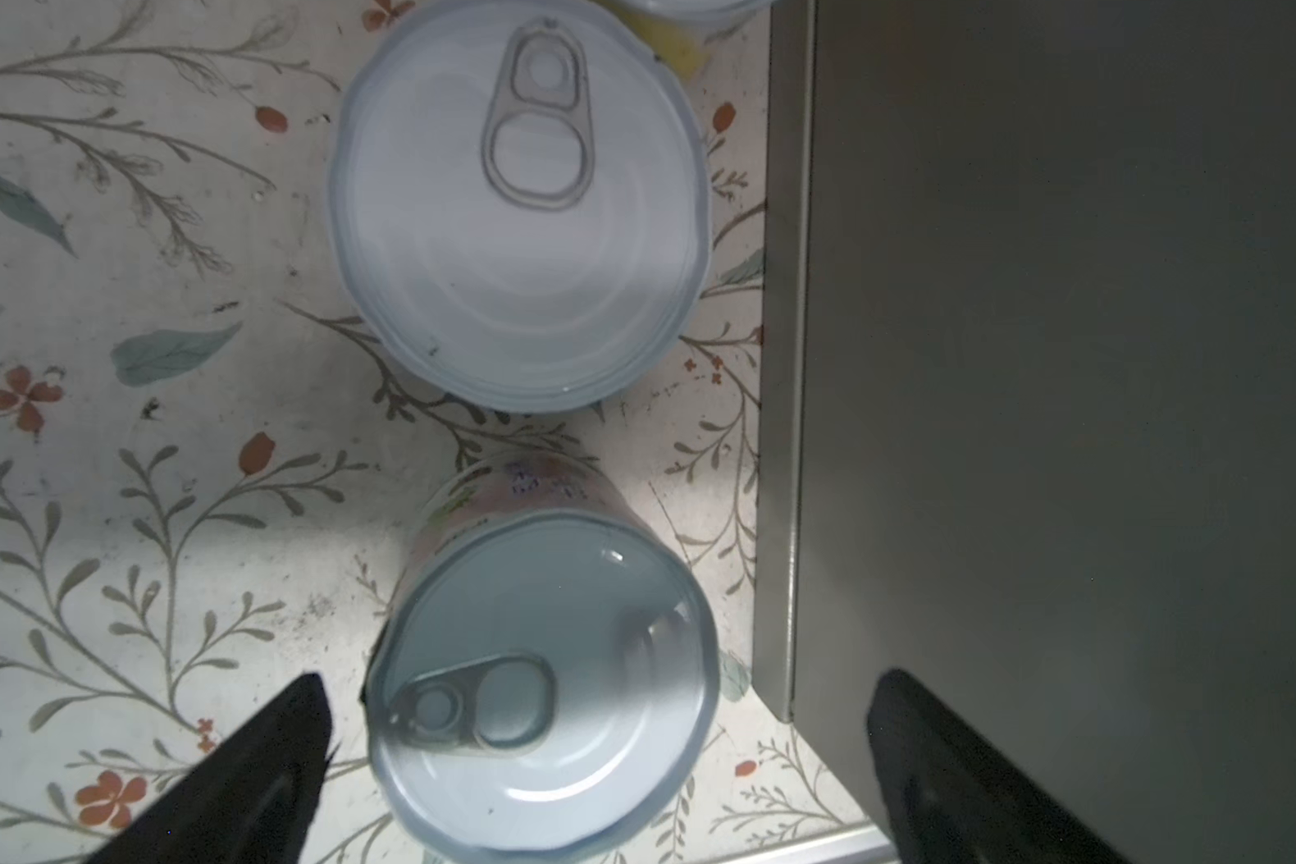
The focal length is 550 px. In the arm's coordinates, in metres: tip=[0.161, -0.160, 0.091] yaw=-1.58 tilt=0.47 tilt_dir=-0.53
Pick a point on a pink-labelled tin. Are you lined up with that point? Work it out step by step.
Pink-labelled tin: pixel (544, 688)
Going straight down, the gripper lands at: (576, 661)
Offset right in the image ~ -0.006 m
Offset up in the image ~ -0.004 m
Image right, in the arm's axes = (cos(yaw), sin(yaw)) = (cos(-1.58), sin(-1.58)) = (-0.009, -1.000)
Image up, in the arm's axes = (-sin(yaw), cos(yaw)) = (1.000, -0.009)
Move = offset right * image right + offset up * image up = -0.006 * (-0.009, -1.000) + (-0.004) * (1.000, -0.009) = (-0.004, 0.006) m
Target = tip + move = (0.161, -0.160) + (-0.004, 0.006) = (0.157, -0.154) m
Length of the move = sqrt((-0.004)**2 + 0.006**2) = 0.007 m
Lined up (within 0.02 m)? 0.007 < 0.02, so yes
